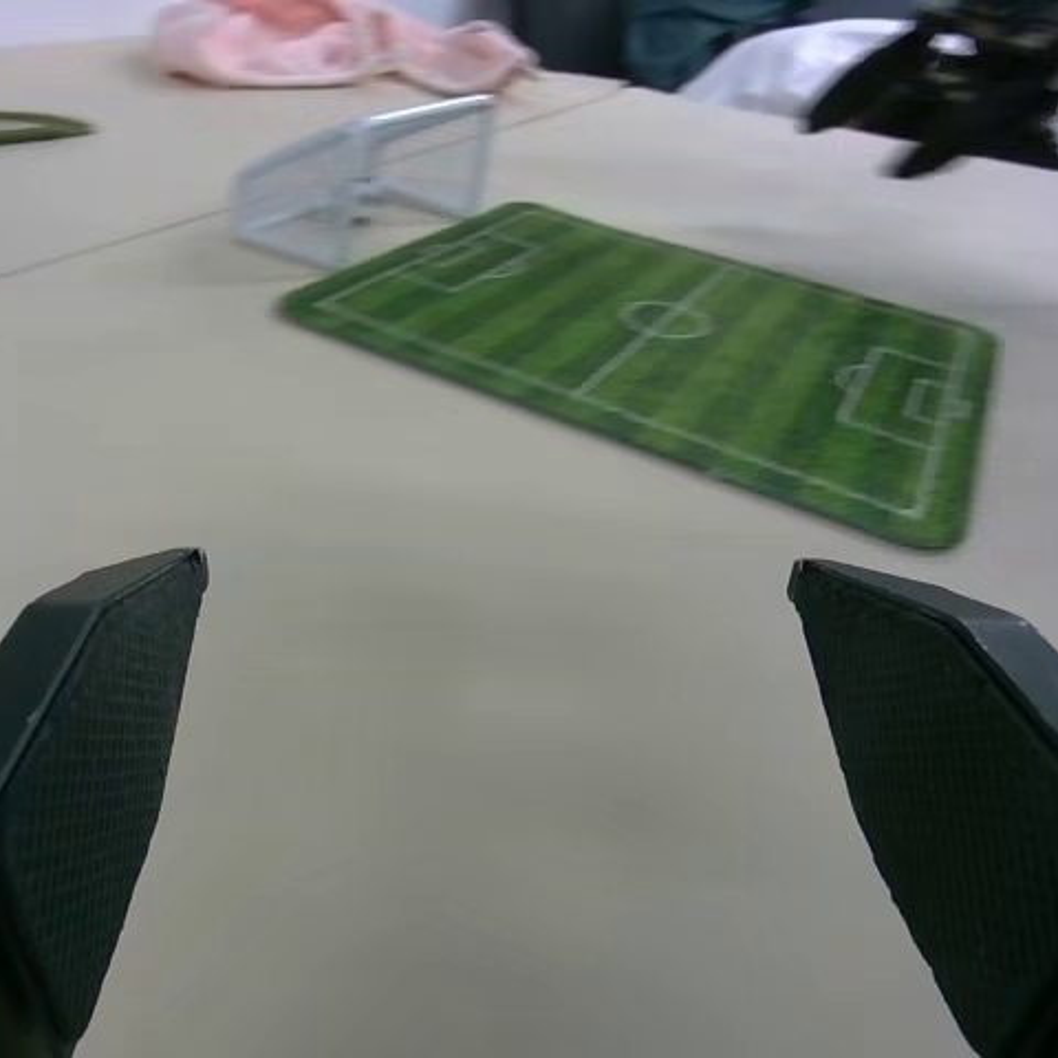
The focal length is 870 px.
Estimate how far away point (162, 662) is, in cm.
8.7
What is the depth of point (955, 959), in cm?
7.0
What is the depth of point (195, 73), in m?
0.600
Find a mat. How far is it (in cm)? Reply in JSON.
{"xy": [664, 351], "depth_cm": 30.4}
